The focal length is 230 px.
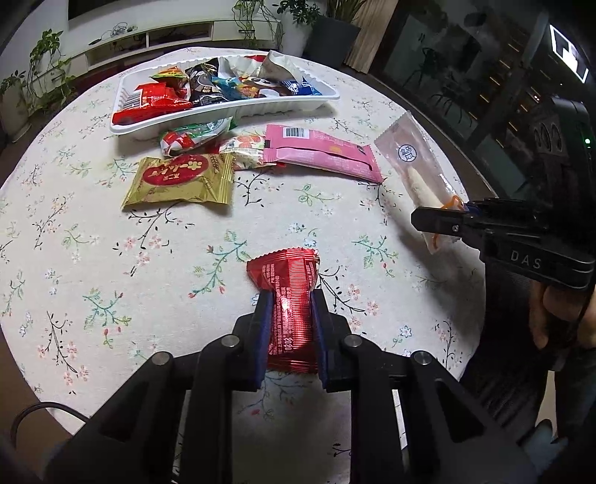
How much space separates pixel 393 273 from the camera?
18.7 centimetres

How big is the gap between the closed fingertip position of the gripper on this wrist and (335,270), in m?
0.060

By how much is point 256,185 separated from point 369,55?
108.81 inches

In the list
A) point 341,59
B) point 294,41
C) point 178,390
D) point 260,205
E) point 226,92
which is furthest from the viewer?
point 341,59

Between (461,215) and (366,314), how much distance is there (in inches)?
4.26

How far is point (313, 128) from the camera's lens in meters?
0.279

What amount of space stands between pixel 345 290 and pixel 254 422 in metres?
0.116

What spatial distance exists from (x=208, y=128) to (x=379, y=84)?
2.705 meters

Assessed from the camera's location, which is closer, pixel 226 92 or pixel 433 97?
pixel 226 92

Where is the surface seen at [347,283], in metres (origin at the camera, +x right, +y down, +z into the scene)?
(0.045, 0.034, 0.175)

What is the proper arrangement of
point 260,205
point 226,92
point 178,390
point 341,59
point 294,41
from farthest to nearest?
point 341,59
point 294,41
point 226,92
point 260,205
point 178,390

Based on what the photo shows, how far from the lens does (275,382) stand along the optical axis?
12.7cm

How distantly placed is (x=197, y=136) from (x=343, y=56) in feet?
8.015

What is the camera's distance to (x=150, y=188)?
0.513 ft

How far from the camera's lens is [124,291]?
131 millimetres

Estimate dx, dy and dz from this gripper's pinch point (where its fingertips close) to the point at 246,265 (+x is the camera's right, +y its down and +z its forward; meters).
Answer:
(-0.032, -0.016, 0.036)

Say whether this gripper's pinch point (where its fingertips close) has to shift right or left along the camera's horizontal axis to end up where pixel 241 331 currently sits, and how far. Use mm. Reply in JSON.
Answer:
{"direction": "left", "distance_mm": 19}

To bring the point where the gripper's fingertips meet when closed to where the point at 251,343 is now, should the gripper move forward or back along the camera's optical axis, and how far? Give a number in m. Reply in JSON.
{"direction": "back", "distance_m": 0.055}

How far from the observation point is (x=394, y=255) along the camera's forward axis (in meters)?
0.197

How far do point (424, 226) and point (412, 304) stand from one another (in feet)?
0.222

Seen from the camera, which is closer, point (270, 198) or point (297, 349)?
point (297, 349)

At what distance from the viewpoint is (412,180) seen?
0.181m

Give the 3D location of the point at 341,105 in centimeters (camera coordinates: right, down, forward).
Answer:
(8.8, -23.2, 34.3)

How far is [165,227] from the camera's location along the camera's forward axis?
0.165m

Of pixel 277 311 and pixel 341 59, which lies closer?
pixel 277 311

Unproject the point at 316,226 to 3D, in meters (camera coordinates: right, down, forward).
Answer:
(0.022, -0.011, 0.196)

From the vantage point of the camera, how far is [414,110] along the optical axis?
1947 millimetres
